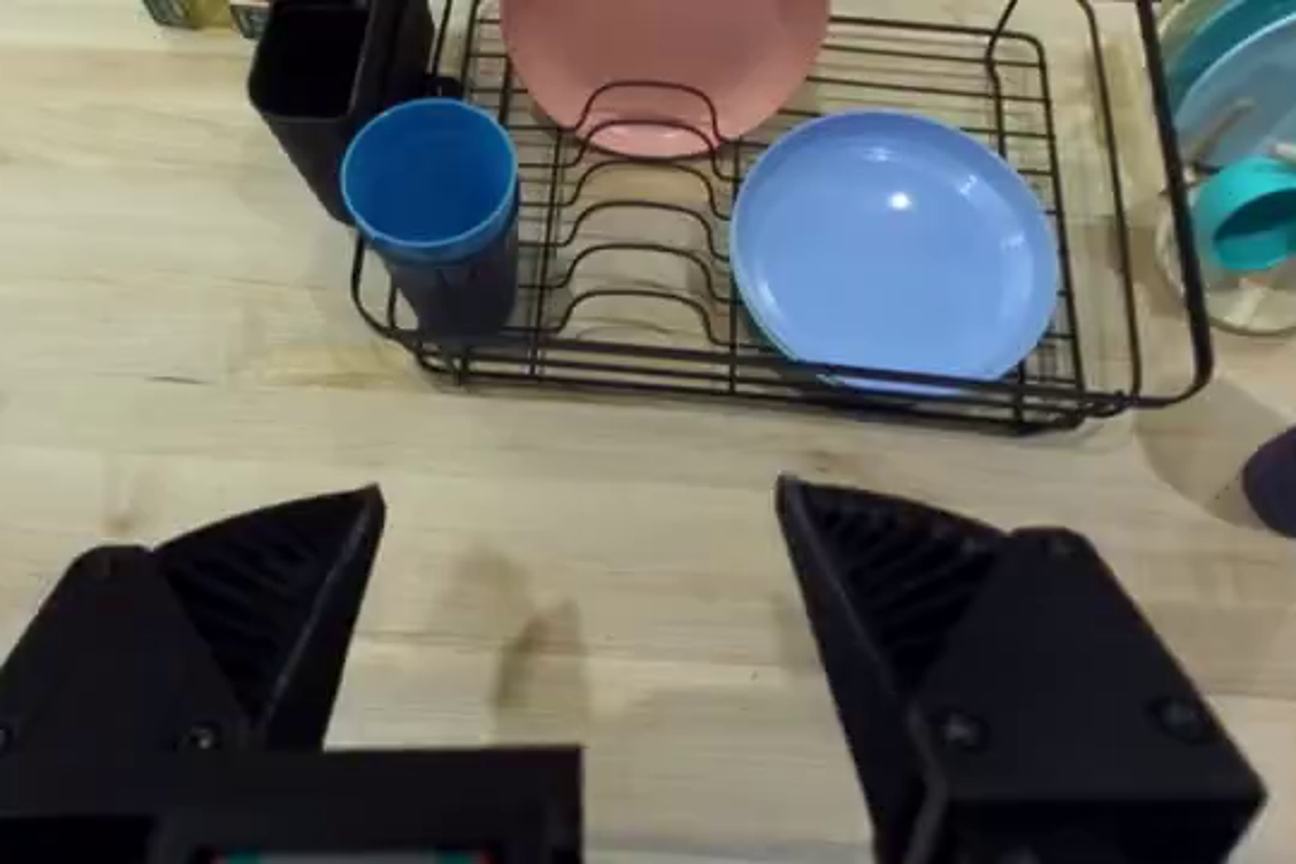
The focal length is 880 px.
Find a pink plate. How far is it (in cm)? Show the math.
Location: (666, 58)
Edges: (519, 79), (805, 79)
Apparent size = 805 - 519 = 286 px
Actual size ≈ 16.4 cm
Distance from the camera = focal length · actual size / apparent size = 880 · 16.4 / 286 = 50.5 cm
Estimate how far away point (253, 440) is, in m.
0.485
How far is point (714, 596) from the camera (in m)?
0.458
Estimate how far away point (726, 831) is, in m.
0.421
